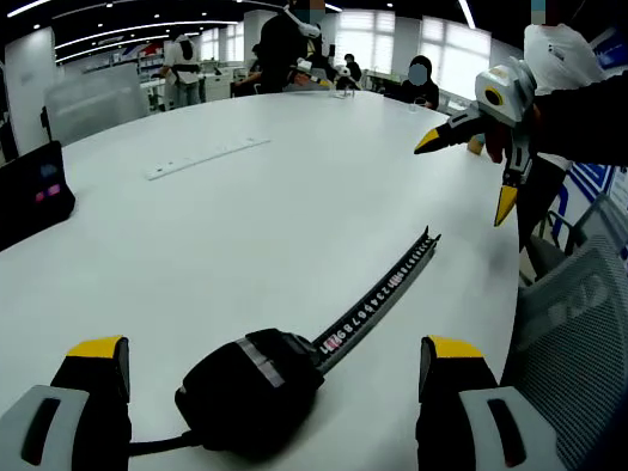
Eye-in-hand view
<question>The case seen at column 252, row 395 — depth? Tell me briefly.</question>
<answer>The case seen at column 252, row 395 has a depth from the camera of 0.093m.</answer>
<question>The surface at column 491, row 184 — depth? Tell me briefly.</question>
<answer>The surface at column 491, row 184 has a depth from the camera of 0.571m.</answer>
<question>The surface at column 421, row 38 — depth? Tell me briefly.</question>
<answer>The surface at column 421, row 38 has a depth from the camera of 3.901m.</answer>
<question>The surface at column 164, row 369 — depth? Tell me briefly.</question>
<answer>The surface at column 164, row 369 has a depth from the camera of 0.162m.</answer>
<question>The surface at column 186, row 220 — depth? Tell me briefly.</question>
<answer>The surface at column 186, row 220 has a depth from the camera of 0.313m.</answer>
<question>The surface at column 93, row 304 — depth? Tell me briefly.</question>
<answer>The surface at column 93, row 304 has a depth from the camera of 0.186m.</answer>
